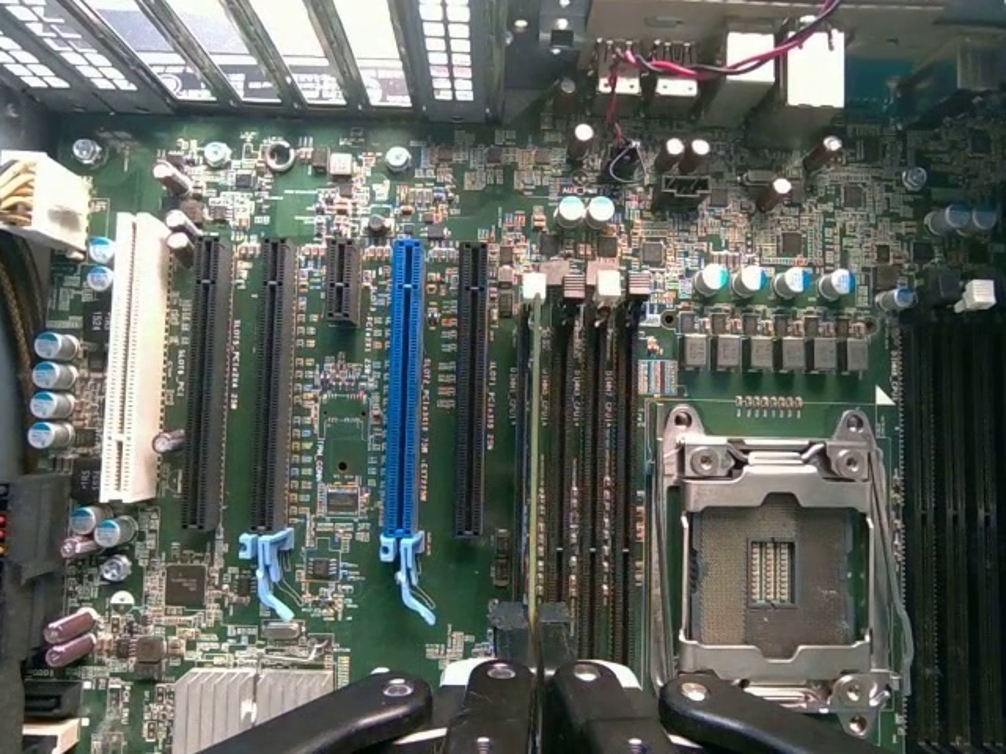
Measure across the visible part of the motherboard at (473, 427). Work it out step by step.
True size ≈ 27.3 cm
Edge pixels: (34, 430), (903, 426)
Size in pixels = √((903 - 34)² + (430 - 426)²) = 869 px
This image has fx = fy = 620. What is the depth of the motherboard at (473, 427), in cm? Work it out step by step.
Distance from the camera = focal length · true size / size in pixels = 620 · 27.3 / 869 = 19.5 cm
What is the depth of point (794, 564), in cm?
19.3
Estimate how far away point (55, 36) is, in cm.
16.2
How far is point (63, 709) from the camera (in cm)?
18.3
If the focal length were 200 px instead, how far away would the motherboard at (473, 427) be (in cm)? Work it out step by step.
Distance from the camera = focal length · true size / size in pixels = 200 · 27.3 / 869 = 6.3 cm
